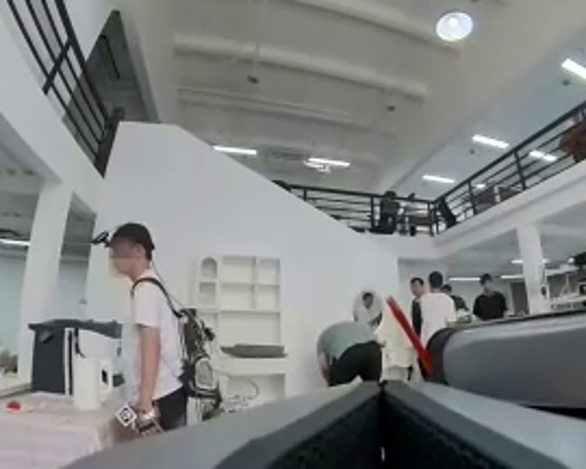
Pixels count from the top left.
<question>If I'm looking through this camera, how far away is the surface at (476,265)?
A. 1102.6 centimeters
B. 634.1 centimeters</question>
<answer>B</answer>
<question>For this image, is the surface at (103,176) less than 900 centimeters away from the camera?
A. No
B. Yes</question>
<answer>B</answer>
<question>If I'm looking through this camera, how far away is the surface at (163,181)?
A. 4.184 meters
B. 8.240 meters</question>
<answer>A</answer>
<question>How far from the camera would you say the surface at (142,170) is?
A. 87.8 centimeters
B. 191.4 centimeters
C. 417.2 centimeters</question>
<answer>C</answer>
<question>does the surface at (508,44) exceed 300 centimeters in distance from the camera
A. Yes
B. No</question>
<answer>A</answer>
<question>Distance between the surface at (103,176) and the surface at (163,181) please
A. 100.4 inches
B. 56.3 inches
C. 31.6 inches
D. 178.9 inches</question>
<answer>C</answer>
